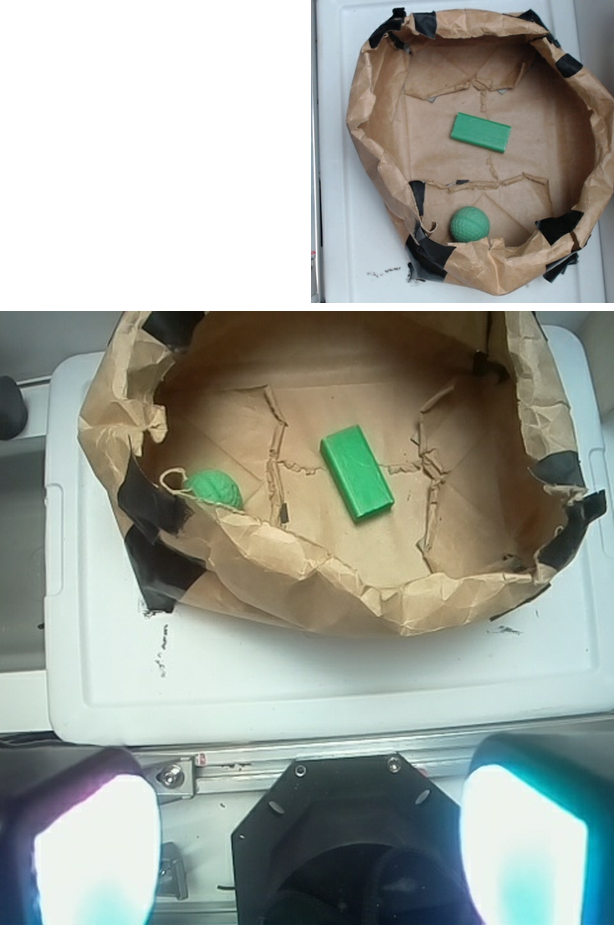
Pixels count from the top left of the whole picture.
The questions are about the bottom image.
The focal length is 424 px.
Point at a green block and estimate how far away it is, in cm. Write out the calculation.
Pixel: (357, 472)
Opposite edges: (336, 431), (377, 515)
Size in the image = √((377 - 336)² + (515 - 431)²) = 93 px
True size ≈ 6.5 cm
Distance from the camera = focal length × true size / size in the image = 424 × 6.5 / 93 = 29.6 cm
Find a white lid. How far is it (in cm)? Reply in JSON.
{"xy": [331, 675], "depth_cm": 29.0}
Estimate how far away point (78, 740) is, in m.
0.286
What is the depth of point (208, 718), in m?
0.289
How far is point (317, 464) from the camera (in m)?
0.297
